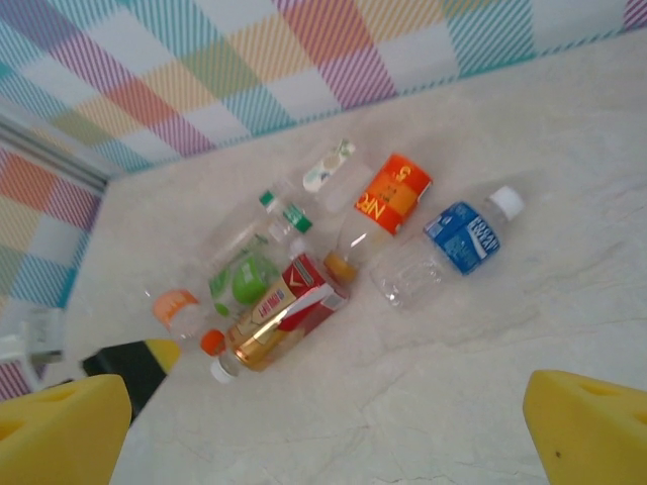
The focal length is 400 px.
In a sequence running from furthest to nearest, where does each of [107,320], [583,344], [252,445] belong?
[107,320] > [252,445] > [583,344]

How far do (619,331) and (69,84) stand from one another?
78.4 centimetres

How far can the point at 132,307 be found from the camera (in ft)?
2.142

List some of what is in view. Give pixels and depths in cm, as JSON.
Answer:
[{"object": "blue-labelled bottle", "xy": [460, 237], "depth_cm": 36.8}]

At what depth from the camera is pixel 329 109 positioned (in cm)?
61.6

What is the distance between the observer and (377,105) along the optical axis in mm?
563

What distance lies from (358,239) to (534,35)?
320 millimetres

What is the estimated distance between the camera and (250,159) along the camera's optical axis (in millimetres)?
652

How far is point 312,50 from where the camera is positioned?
51.8 cm

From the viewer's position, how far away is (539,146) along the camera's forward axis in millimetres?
428

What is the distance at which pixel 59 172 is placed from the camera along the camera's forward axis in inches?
32.52

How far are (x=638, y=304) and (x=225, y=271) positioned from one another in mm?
426

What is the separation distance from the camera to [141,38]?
52.8cm

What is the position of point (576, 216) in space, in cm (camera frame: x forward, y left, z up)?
(38.3, -25.1, 2.6)

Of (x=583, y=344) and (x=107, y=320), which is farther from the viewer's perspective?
(x=107, y=320)

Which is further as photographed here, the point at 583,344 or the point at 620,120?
the point at 620,120

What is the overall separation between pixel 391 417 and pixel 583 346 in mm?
187

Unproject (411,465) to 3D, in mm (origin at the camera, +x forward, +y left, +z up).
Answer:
(370, -87, -208)
